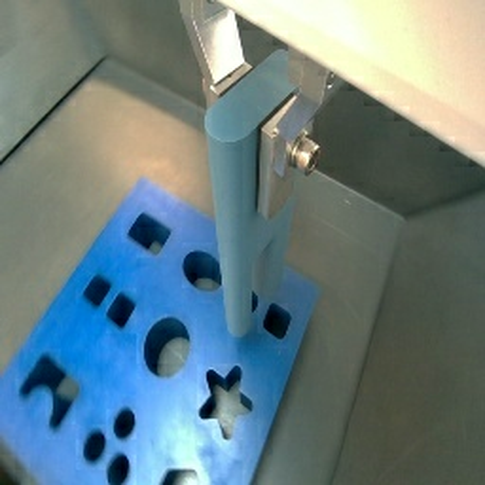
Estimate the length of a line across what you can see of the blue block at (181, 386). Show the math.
Actual span ≈ 22.9 cm
Opposite edges: (51, 304), (264, 438)
Span in pixels = sqrt((264 - 51)^2 + (438 - 304)^2) = 252 px
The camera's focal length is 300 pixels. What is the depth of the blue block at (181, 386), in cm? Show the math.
Distance from the camera = focal length * actual span / span in pixels = 300 * 22.9 / 252 = 27.3 cm
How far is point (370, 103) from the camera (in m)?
0.340
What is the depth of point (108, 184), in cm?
41.8
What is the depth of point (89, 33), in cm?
51.0
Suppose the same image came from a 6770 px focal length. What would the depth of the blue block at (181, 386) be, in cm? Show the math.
Distance from the camera = focal length * actual span / span in pixels = 6770 * 22.9 / 252 = 615.2 cm
